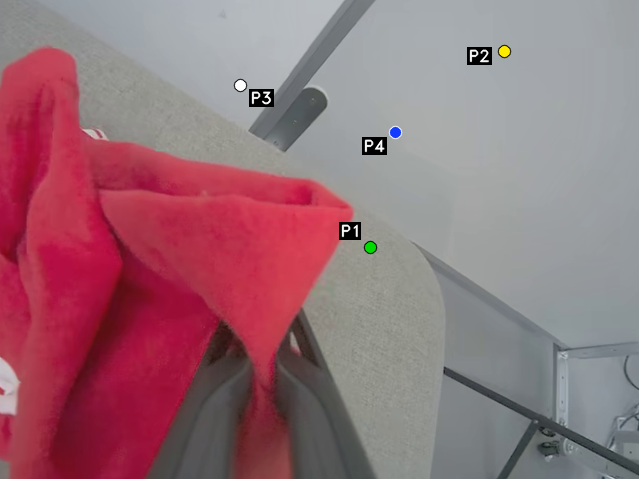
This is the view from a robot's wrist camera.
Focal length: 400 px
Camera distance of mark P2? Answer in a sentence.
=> Looking through the camera, mark P2 is about 49.5 centimeters away.
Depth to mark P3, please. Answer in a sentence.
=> From the lens, mark P3 is about 52.3 centimeters away.
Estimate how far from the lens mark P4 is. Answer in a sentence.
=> The range from the camera to mark P4 is 61.2 centimeters.
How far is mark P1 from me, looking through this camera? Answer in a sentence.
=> The distance between the camera and mark P1 comes out to 39.5 centimeters.
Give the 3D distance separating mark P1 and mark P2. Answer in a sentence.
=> The actual distance between mark P1 and mark P2 is close to 29.0 centimeters.
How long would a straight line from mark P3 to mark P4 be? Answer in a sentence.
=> Mark P4 lies at a distance from mark P3 of about 23.4 centimeters.
